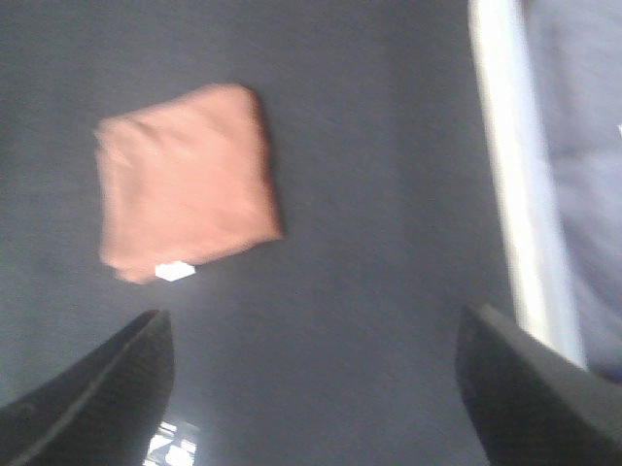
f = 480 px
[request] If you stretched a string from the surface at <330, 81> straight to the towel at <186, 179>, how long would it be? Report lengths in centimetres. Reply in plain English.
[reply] About 16.8 cm, straight-line.
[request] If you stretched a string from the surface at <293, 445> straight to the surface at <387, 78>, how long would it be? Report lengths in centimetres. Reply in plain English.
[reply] About 34.0 cm, straight-line.
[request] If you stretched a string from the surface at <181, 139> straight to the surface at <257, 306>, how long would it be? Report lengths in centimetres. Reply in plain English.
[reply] About 17.8 cm, straight-line.
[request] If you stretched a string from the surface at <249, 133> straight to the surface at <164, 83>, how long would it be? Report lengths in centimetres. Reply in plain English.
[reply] About 12.1 cm, straight-line.
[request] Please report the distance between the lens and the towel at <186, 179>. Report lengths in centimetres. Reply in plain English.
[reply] About 46.7 cm from the camera.
